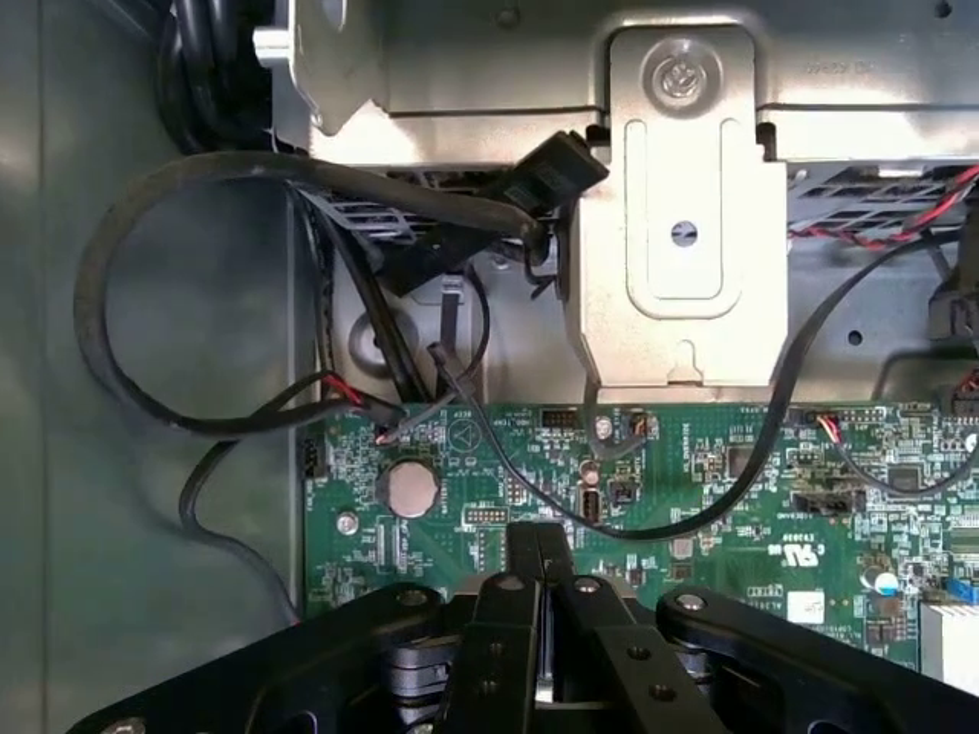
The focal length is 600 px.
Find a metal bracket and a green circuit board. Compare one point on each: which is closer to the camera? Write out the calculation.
Metal bracket: at (678, 240), depth ≈ 14.0 cm
Green circuit board: at (828, 554), depth ≈ 21.8 cm
Depths: 14.0 < 21.8
Closer: metal bracket
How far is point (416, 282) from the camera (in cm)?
22.0
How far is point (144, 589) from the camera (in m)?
0.133
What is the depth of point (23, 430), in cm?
10.4
